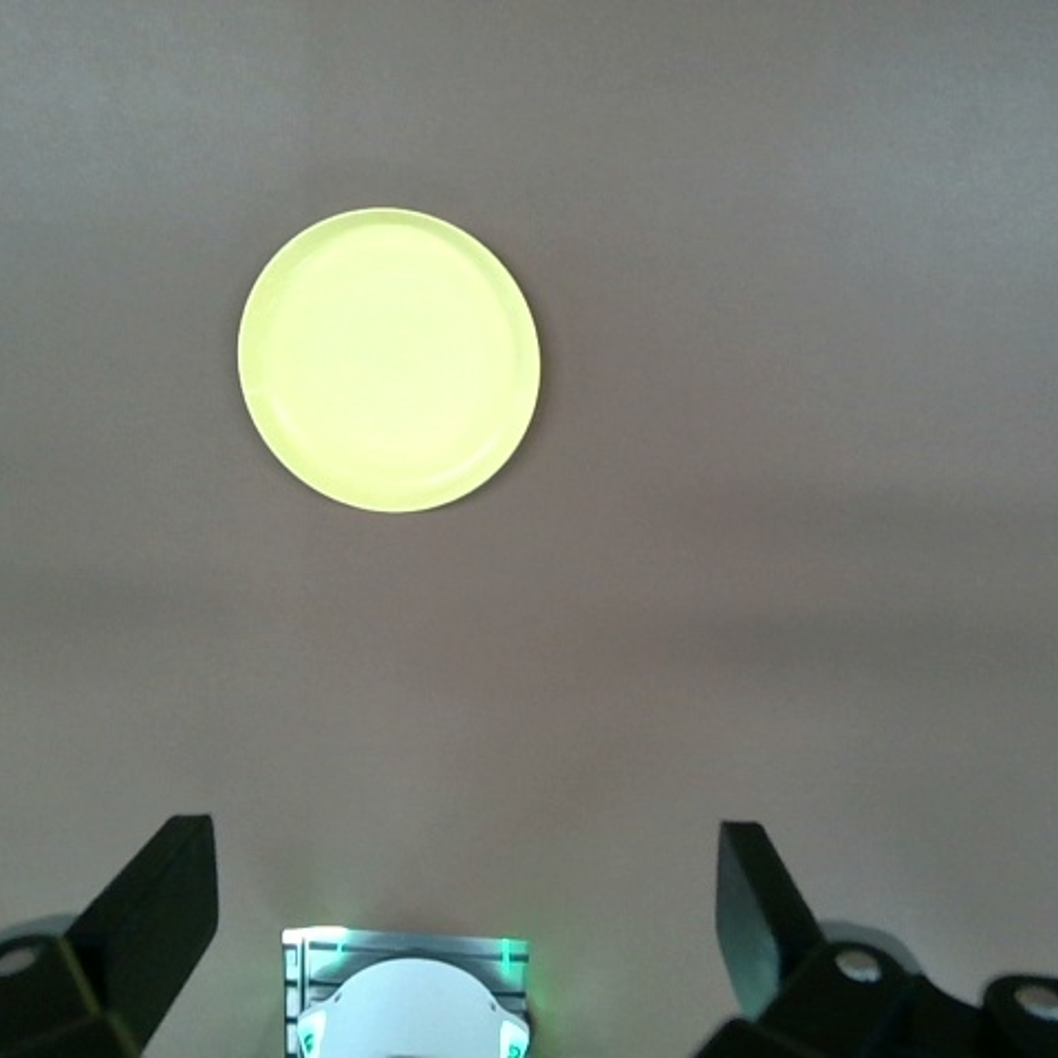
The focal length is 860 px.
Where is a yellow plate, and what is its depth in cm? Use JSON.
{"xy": [386, 336], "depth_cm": 53.1}
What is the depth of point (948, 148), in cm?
50.6
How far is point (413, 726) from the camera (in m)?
0.618
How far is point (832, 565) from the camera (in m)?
0.584
